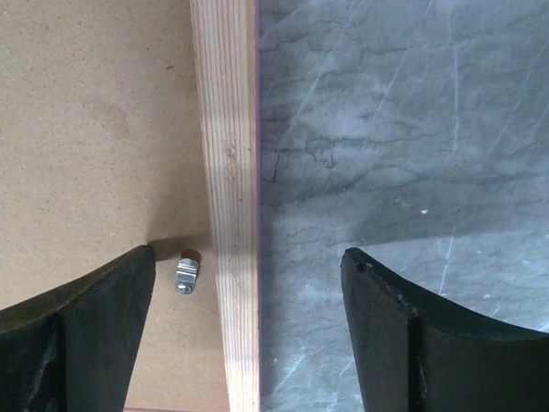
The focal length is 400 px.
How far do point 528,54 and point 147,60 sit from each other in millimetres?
112

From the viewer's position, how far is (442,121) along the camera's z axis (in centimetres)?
12.9

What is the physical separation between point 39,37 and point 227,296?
10.5 cm

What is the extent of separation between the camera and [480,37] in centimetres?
11.4

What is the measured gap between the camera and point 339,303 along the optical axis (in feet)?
0.587

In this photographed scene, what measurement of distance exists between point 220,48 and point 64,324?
7.7 cm

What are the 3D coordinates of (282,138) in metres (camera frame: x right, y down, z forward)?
(0.003, -0.022, 0.134)

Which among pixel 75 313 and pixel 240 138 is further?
pixel 240 138

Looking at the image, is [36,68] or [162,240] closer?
[36,68]

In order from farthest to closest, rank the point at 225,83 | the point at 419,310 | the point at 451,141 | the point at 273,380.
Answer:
the point at 273,380, the point at 451,141, the point at 225,83, the point at 419,310

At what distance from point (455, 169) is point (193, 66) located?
0.305ft

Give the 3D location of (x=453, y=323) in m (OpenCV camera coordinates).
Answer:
(0.034, 0.022, 0.077)

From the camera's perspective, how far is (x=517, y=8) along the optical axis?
0.361ft

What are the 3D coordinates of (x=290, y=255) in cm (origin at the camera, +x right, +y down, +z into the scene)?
(0.6, 2.0, 16.4)

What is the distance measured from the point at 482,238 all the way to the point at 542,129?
0.150 ft

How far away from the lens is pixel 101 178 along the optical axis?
0.472 feet

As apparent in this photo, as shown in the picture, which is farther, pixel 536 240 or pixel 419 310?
pixel 536 240

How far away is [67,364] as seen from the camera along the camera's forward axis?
8.2cm

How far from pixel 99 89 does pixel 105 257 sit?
72 millimetres

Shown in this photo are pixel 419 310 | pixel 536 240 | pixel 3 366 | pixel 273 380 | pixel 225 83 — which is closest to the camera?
pixel 3 366

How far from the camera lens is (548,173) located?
0.139 metres

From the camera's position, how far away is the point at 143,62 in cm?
12.1

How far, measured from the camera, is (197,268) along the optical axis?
0.521 ft
